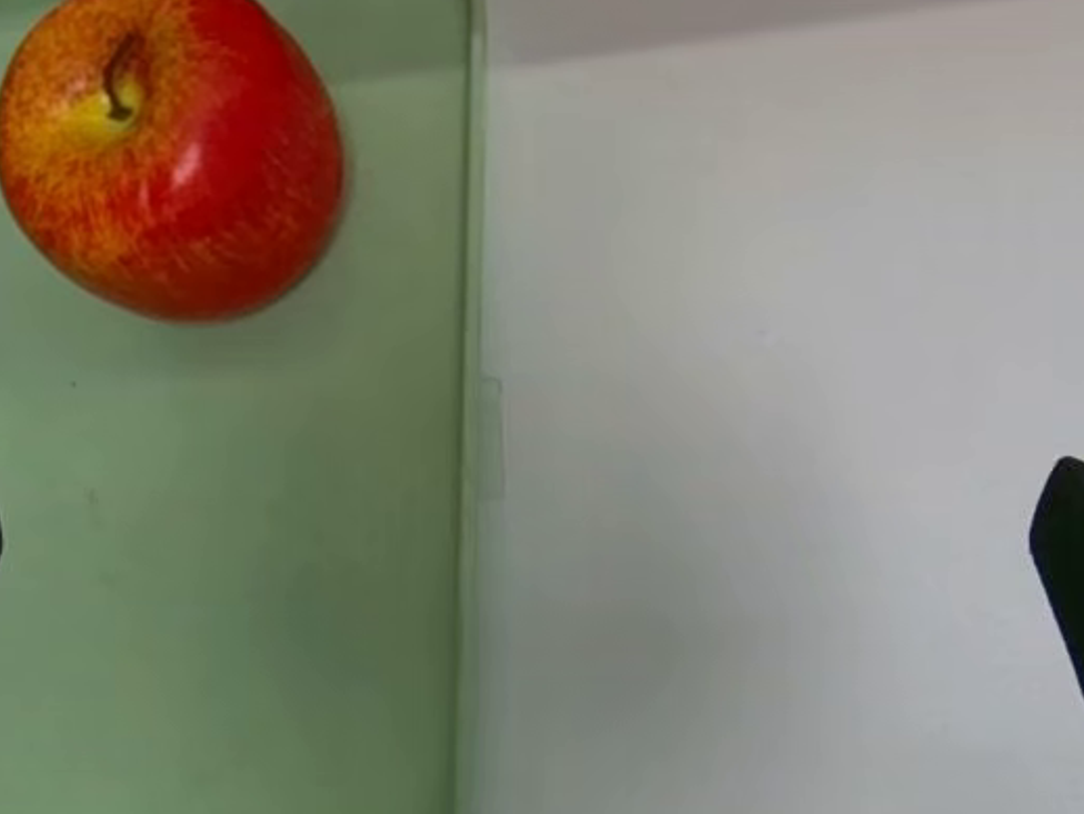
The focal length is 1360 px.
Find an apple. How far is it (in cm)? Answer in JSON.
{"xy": [164, 118], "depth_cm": 29.6}
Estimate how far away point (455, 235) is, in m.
0.35
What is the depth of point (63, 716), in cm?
35.2
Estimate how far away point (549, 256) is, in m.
0.34
